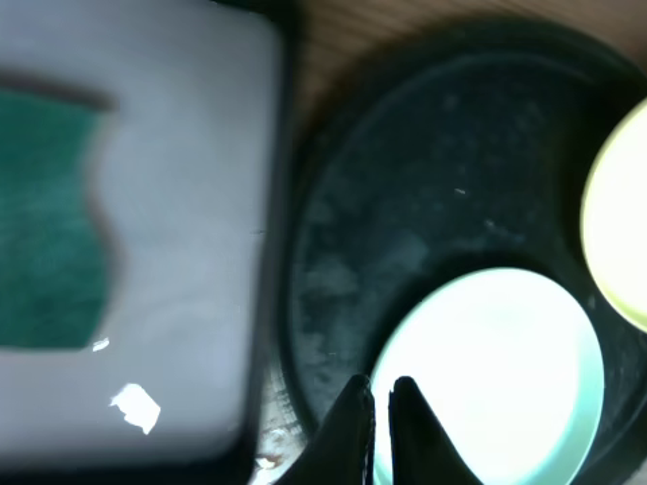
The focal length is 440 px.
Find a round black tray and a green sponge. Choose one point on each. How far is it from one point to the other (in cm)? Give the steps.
Round black tray: at (379, 202), depth ≈ 27.5 cm
Green sponge: at (22, 214), depth ≈ 19.0 cm
Difference across the image ≈ 15.7 cm
Depth difference = 27.5 − 19.0 = 8.5 cm
Distance = √(difference across the image² + depth difference²) = √(15.7² + 8.5²) = 17.9 cm
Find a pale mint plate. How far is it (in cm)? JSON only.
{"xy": [514, 364], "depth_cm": 31.8}
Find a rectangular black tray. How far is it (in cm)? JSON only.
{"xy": [190, 270], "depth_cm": 24.0}
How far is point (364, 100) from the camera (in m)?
0.267
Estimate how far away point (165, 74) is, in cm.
22.9
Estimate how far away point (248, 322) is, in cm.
25.2
